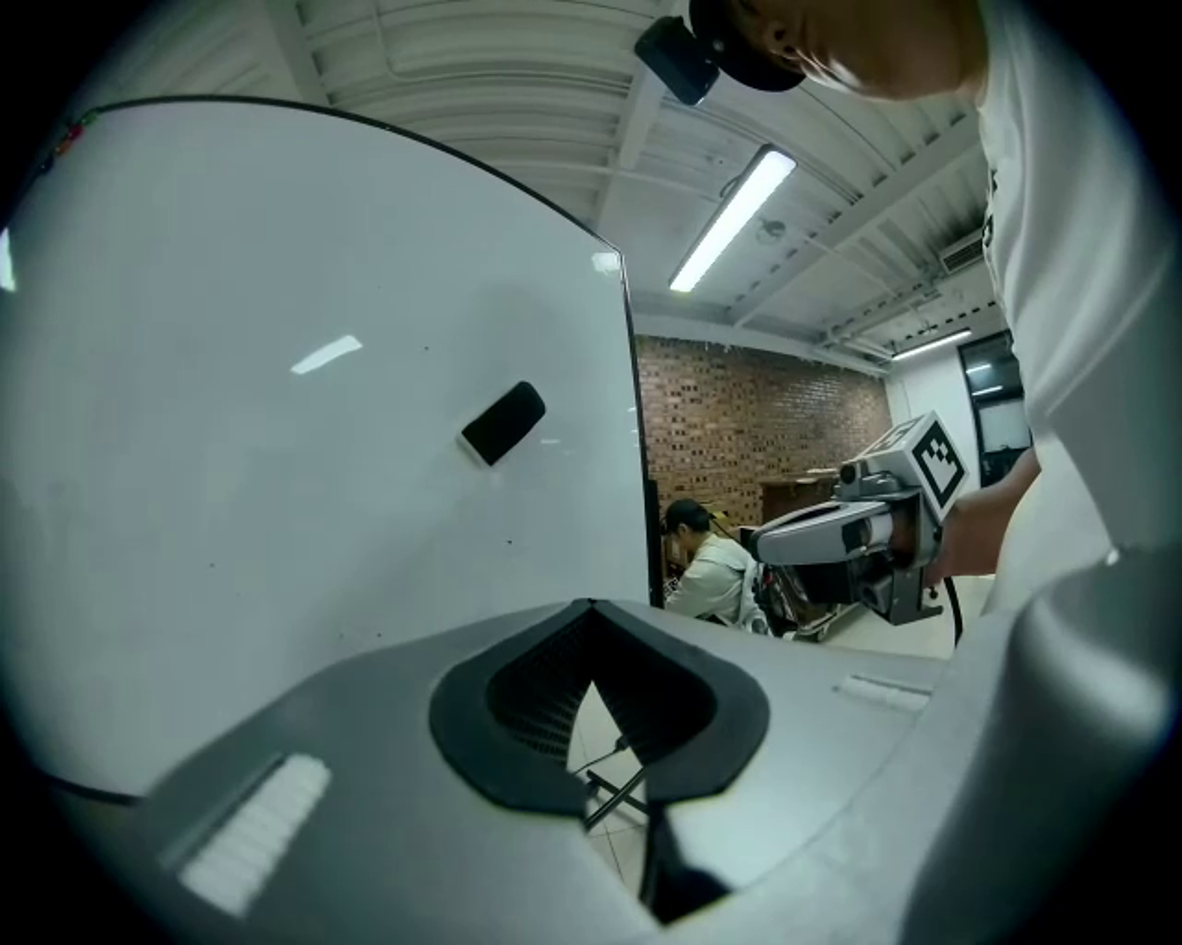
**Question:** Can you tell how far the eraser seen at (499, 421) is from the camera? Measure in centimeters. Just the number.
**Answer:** 32.8

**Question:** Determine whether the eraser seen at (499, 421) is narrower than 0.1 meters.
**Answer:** Yes.

